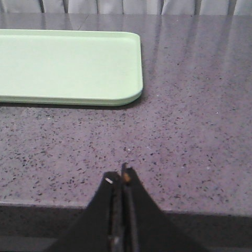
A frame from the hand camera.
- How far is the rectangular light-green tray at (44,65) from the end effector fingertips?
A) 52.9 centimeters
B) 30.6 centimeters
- B)
